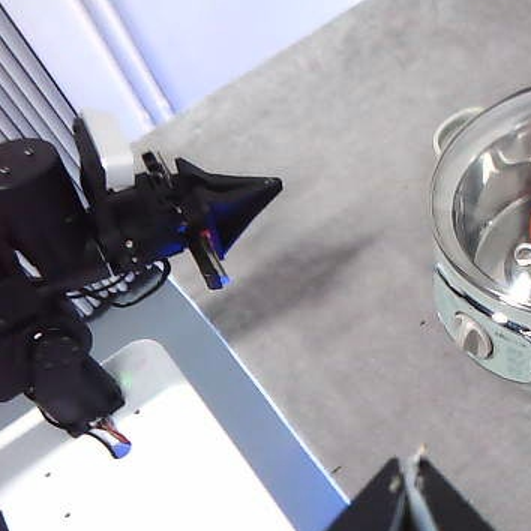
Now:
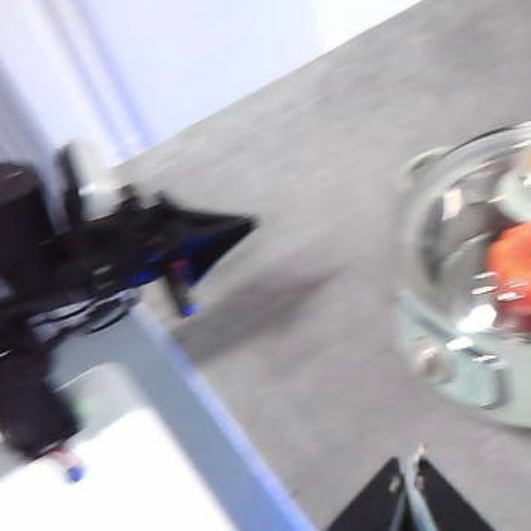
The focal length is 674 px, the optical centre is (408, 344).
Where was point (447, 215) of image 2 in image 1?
[484, 179]
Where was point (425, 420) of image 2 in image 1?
[466, 395]
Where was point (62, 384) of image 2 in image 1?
[102, 360]
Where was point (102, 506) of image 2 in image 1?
[144, 484]
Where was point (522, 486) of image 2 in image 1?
out of view
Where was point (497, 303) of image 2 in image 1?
out of view
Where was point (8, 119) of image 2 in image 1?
[34, 87]
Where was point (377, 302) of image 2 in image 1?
[413, 271]
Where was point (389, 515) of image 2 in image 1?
on the gripper
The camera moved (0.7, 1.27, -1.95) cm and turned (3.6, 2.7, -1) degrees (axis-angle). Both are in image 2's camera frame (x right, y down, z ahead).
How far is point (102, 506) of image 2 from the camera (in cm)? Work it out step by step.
Match in image 1: (144, 484)
Lens distortion: small
Without the rotation = (144, 484) rotated by (-3.6, -2.7, 1) degrees = (99, 527)
Parallax in y = 527 - 506 = 21 px
Pixels from centre = 527 - 344 = 183 px
Depth = (focal length * move down - pixels from centre * move ahead) / parallax = (674 * 1.27 - 183 * (-1.95)) / 21 = (855.98 - (-356.85)) / 21 = 1212.83 / 21 = 57.8 cm
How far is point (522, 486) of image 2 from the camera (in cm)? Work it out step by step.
Match in image 1: out of view, so can't triangulate
Depth: about 54.4 cm
